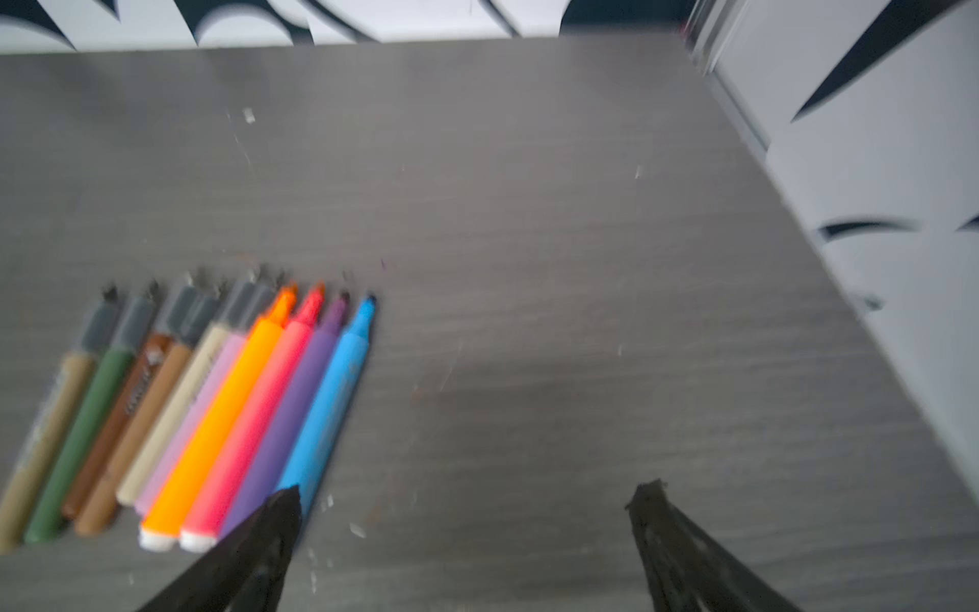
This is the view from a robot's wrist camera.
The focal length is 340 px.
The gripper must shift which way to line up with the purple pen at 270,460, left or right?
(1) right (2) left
(2)
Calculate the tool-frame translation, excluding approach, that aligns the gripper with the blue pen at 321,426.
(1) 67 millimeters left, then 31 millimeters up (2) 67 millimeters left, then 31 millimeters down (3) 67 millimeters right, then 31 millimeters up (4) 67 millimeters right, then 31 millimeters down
(2)
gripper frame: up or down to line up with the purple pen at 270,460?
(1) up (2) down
(2)
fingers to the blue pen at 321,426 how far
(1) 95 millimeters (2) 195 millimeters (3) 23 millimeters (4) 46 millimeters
(1)
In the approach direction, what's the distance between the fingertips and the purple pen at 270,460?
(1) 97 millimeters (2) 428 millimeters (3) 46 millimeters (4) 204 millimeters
(3)
